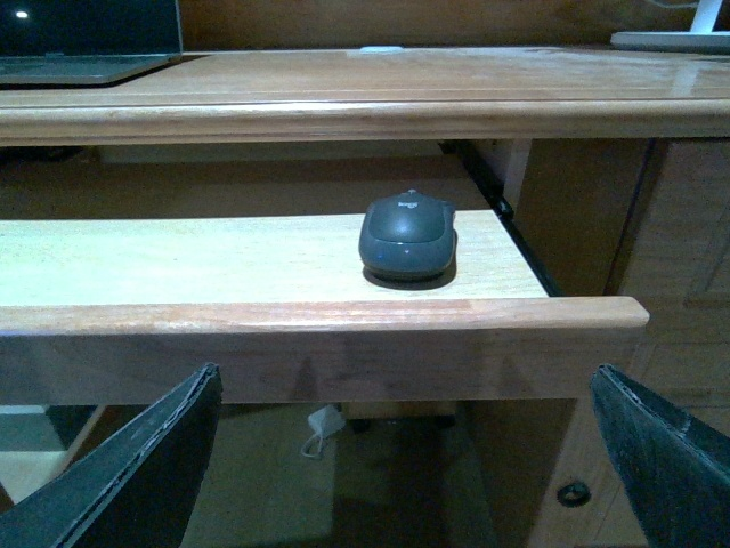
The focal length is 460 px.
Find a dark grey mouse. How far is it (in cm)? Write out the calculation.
Location: (407, 236)
Edges: (359, 235), (456, 235)
Size in the image = 456 − 359 = 97 px
Physical size ≈ 5.7 cm
Depth = focal length × physical size / size in the image = 460 × 5.7 / 97 = 27.0 cm
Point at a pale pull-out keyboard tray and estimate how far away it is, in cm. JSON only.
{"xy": [172, 257], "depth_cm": 30.1}
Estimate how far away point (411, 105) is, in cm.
32.3
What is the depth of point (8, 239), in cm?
32.7
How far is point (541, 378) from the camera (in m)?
0.217
